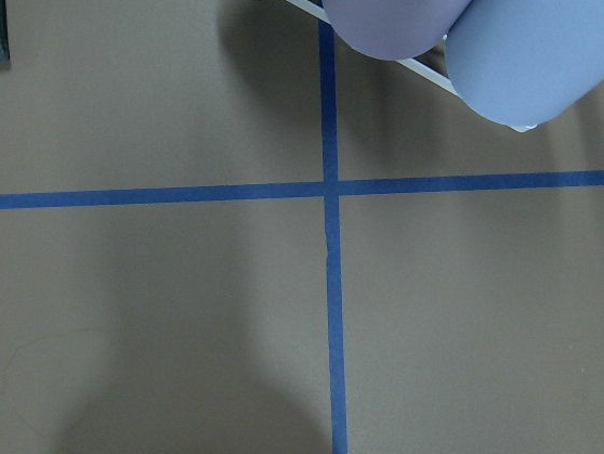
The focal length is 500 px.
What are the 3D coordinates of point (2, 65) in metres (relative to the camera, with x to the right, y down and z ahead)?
(-0.205, -0.111, 0.340)

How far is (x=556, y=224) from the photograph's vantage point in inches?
13.23

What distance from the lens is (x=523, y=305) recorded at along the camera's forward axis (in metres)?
0.34

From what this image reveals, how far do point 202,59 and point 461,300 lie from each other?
239 mm

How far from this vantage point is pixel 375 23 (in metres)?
0.25

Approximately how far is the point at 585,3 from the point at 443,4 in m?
0.06

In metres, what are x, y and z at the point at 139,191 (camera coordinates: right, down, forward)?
(-0.111, -0.024, 0.340)

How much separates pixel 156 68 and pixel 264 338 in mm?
197

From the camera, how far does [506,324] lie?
33.7cm

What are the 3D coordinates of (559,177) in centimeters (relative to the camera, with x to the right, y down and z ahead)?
(17.1, -3.3, 33.5)

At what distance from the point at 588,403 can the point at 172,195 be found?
313mm

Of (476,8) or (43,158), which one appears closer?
(476,8)

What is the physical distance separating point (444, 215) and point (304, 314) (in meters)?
0.12

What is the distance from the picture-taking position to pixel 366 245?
33.8cm

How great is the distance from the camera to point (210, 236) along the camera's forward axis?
1.114 ft

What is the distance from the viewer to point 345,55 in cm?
33.6

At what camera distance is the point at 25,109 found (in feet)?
1.11

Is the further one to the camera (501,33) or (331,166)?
(331,166)

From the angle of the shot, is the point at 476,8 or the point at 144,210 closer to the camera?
the point at 476,8

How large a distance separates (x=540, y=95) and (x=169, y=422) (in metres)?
0.30

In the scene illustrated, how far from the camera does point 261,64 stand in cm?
33.7
